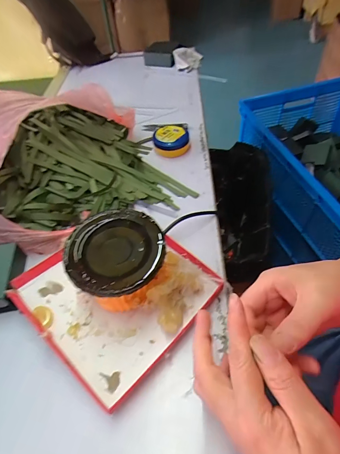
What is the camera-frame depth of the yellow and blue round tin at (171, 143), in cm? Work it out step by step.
Opposite edges: (152, 140), (189, 140)
Physical span parallel to the image plane: about 7.5 cm
Span in pixels = 189 - 152 = 37 px
Focal length: about 280 px
Distance from the camera = focal length * physical span / span in pixels = 280 * 7.5 / 37 = 56.8 cm
